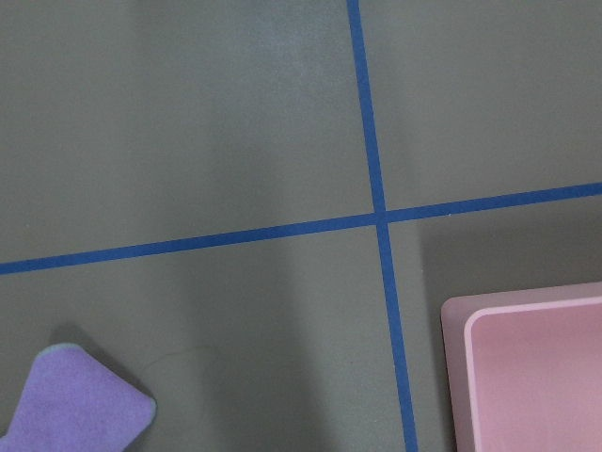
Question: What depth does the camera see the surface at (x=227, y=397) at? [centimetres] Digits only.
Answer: 37.5

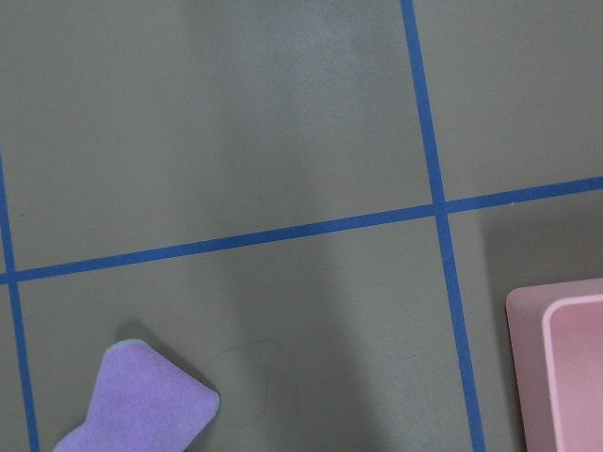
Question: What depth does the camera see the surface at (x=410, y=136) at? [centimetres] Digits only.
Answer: 36.6

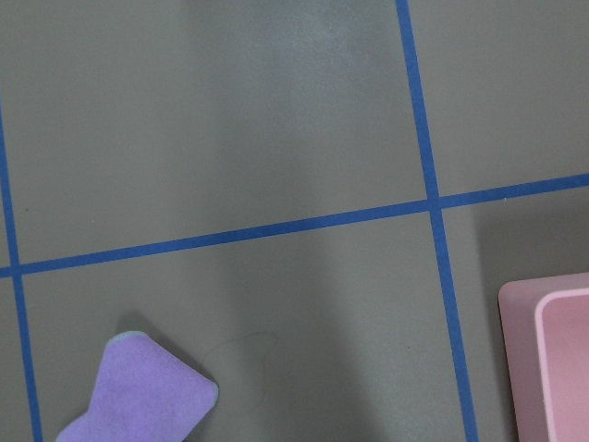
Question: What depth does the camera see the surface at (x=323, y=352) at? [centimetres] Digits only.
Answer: 37.7

